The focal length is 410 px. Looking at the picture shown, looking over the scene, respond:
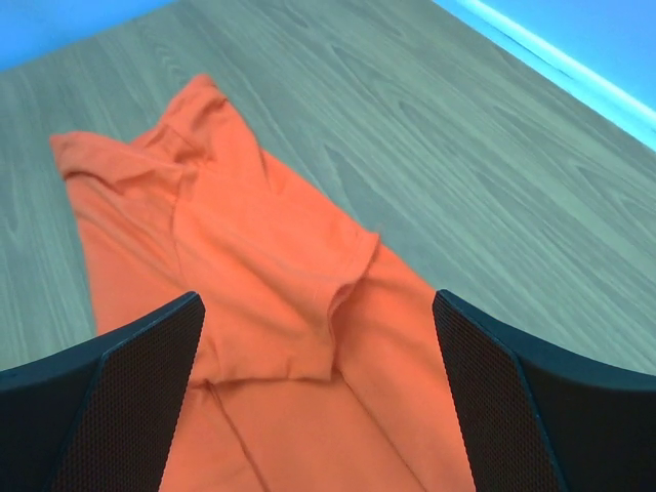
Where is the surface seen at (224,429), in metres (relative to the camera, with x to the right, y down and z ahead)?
(-0.070, 0.121, 0.269)

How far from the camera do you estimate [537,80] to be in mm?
411

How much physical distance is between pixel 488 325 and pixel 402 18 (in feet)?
1.580

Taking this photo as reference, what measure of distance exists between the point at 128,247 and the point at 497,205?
12.26 inches

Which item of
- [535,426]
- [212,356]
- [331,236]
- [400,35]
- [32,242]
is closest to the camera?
[535,426]

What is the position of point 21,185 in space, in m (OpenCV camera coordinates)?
(-0.310, -0.064, 0.401)

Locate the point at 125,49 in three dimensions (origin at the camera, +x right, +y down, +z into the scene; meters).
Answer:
(-0.256, -0.249, 0.501)

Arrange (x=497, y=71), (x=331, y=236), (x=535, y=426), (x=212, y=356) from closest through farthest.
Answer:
(x=535, y=426) < (x=212, y=356) < (x=331, y=236) < (x=497, y=71)

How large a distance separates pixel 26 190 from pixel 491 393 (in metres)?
0.464

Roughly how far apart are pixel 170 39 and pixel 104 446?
538 millimetres

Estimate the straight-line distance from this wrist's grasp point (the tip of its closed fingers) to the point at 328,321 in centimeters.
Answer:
11.2

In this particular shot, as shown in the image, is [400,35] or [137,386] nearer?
[137,386]

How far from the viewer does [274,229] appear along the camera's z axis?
13.27 inches

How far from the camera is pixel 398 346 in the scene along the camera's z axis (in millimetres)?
284

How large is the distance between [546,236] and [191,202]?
302 mm

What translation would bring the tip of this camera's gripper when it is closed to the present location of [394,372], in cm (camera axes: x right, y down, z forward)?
(4.9, 6.5, 12.7)

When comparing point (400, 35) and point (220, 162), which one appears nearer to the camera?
point (220, 162)

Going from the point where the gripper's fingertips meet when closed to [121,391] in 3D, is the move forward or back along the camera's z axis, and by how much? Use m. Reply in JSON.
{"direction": "back", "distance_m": 0.056}

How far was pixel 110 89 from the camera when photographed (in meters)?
0.464

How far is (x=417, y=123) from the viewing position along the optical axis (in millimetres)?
395

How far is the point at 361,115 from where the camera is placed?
1.337ft

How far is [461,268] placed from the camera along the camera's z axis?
1.035ft

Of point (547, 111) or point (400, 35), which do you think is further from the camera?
point (400, 35)

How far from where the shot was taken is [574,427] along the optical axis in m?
0.063

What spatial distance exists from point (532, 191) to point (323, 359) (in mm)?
228

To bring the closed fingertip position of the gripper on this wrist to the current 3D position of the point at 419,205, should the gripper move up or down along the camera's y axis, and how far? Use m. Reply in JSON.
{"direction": "up", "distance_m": 0.057}

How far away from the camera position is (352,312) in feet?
0.984
